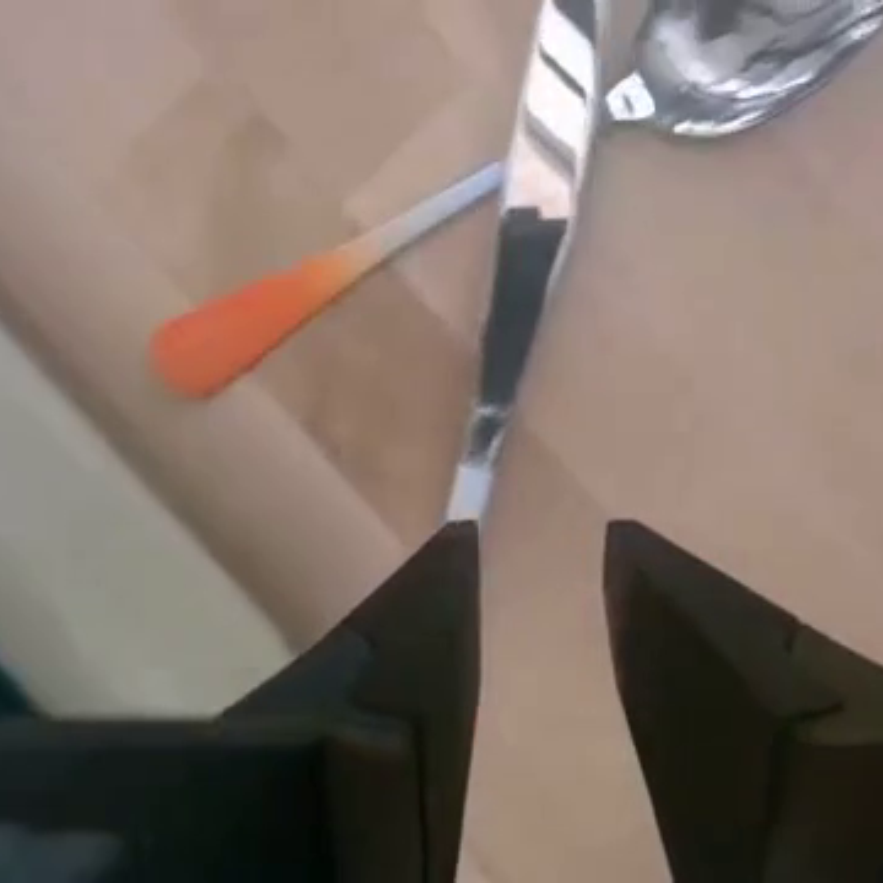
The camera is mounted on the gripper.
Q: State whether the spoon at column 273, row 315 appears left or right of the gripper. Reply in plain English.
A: It's left for the spoon at column 273, row 315.
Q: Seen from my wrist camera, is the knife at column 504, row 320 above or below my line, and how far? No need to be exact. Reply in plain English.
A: Just 12 mm up.
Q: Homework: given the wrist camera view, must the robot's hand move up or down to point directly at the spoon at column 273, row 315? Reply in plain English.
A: Direction: up.
